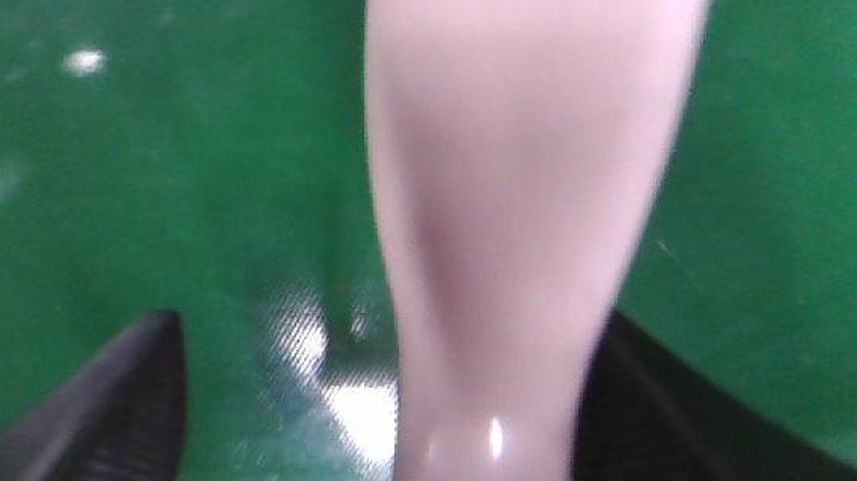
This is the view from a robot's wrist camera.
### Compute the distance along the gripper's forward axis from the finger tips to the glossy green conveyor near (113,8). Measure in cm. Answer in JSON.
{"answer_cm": 4.3}

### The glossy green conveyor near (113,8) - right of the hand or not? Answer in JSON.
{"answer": false}

